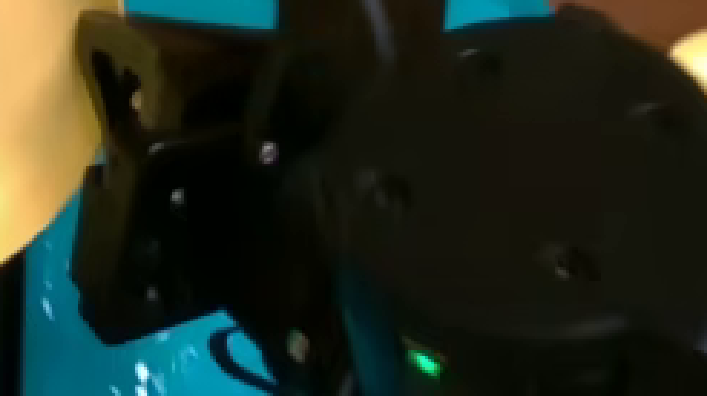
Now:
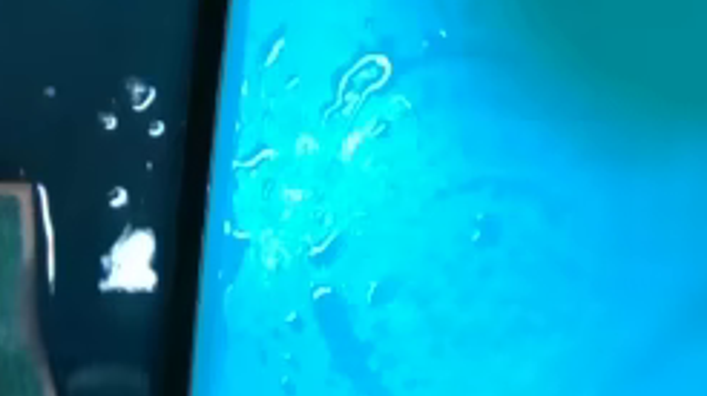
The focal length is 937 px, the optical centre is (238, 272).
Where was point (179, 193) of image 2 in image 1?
[5, 295]
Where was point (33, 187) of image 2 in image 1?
out of view
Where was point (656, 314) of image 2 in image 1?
hidden
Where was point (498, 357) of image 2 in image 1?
out of view
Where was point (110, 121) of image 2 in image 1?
out of view
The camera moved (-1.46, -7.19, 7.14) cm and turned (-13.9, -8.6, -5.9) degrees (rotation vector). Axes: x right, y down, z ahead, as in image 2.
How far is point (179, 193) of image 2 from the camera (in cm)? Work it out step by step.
Same point in image 1: (5, 295)
Lens distortion: small
Without the rotation = (5, 295) rotated by (13.9, 8.6, 5.9) degrees = (157, 50)
Shift in y = 50 − 193 = -143 px
Pixels from centre = 50 − 272 = -222 px
Depth = (focal length × move down − pixels from centre × move ahead) ÷ shift = (937 × (-7.19) − (-222) × 7.14) ÷ (-143) = (-6737.03 − (-1585.08)) ÷ (-143) = -5151.95 ÷ (-143) = 36.0 cm
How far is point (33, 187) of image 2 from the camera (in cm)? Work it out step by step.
Same point in image 1: out of view, so can't triangulate
Estimated depth ≈ 34.6 cm
